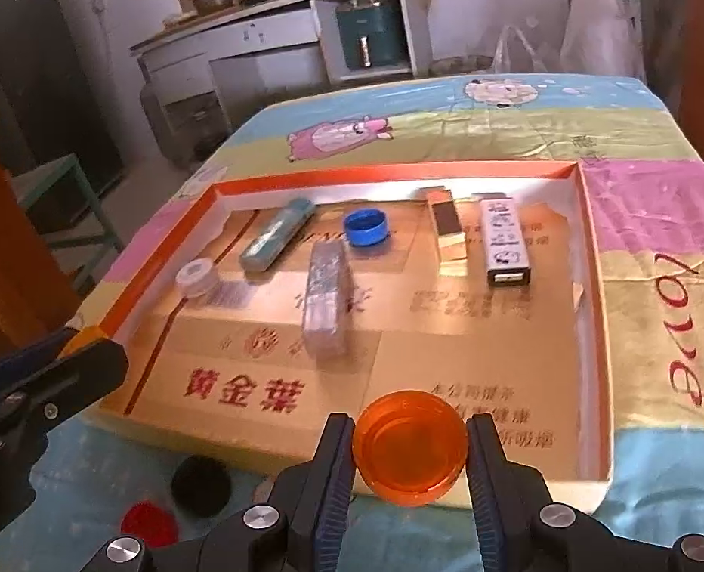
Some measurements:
the point at (307,84) vs the point at (267,117) closest: the point at (267,117)
the point at (269,233) vs the point at (315,567) closest: the point at (315,567)
the point at (672,148) vs the point at (450,122) closest: the point at (672,148)
estimated depth of the point at (211,191): 391 mm
est. distance the point at (211,191) to the point at (315,567): 364 mm
Euclidean the point at (269,233)–the point at (672,148): 357 mm
